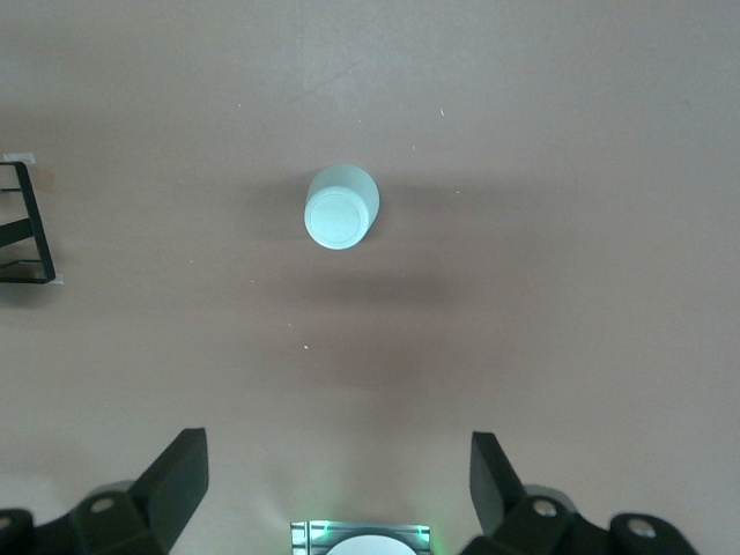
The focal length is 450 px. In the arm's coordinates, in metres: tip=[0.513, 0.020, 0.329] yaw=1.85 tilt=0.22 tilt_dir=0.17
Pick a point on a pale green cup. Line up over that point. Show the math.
Pale green cup: at (340, 207)
Where the gripper would land: (366, 232)
Offset right in the image ≈ -0.020 m
Offset up in the image ≈ 0.041 m
Image right, in the arm's axes = (cos(yaw), sin(yaw)) = (cos(1.85), sin(1.85)) = (-0.276, 0.961)
Image up, in the arm's axes = (-sin(yaw), cos(yaw)) = (-0.961, -0.276)
Move = offset right * image right + offset up * image up = -0.020 * (-0.276, 0.961) + 0.041 * (-0.961, -0.276) = (-0.034, -0.031) m
Target = tip + move = (0.513, 0.020) + (-0.034, -0.031) = (0.479, -0.011) m
Distance to move = sqrt((-0.034)^2 + (-0.031)^2) = 0.046 m
Lined up to begin with (within 0.02 m)? 0.046 >= 0.02, so no
